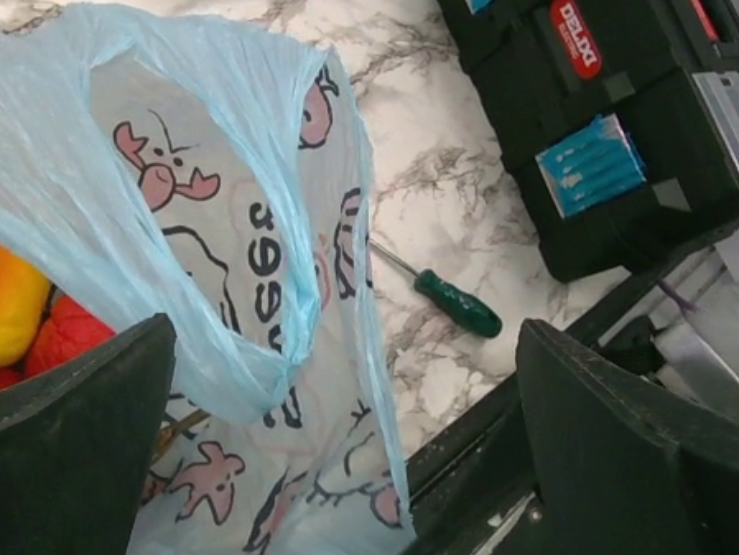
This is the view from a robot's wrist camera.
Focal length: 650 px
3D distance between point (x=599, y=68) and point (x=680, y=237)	16 cm
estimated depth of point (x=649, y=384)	10 cm
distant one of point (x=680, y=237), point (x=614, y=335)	point (x=614, y=335)
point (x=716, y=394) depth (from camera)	14 cm
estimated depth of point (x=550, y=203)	62 cm
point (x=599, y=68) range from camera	56 cm
